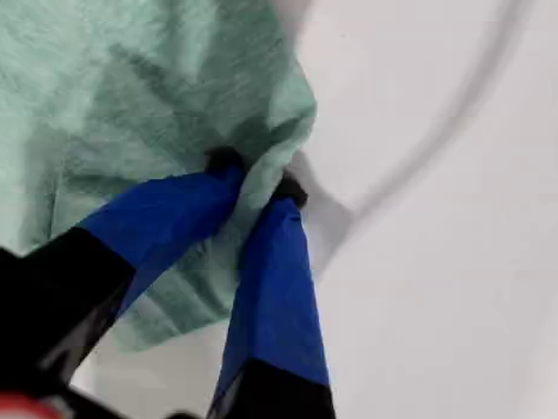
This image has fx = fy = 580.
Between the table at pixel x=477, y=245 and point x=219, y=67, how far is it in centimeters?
~8.8 cm
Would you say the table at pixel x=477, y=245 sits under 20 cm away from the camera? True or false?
true
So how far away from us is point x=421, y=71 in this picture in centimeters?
~14.8 cm
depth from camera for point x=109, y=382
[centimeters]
~23.2 cm
